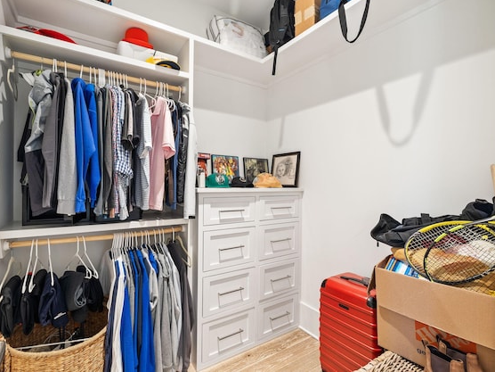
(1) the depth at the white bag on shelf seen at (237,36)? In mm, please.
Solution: 2457 millimetres.
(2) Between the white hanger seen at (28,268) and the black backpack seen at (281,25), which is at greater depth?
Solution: The black backpack.
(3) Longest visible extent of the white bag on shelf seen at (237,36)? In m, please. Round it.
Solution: 0.52 metres.
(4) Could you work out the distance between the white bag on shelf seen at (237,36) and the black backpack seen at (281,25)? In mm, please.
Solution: 366 millimetres.
